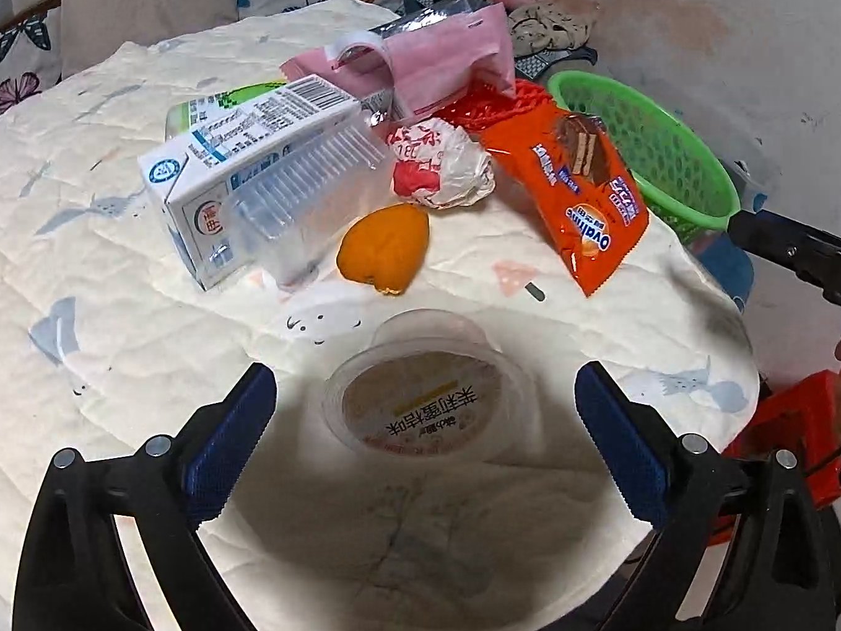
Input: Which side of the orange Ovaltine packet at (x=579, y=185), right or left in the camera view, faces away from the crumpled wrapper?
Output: right
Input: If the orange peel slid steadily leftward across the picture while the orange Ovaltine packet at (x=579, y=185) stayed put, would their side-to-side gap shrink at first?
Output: no
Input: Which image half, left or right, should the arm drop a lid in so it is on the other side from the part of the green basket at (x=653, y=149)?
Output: left
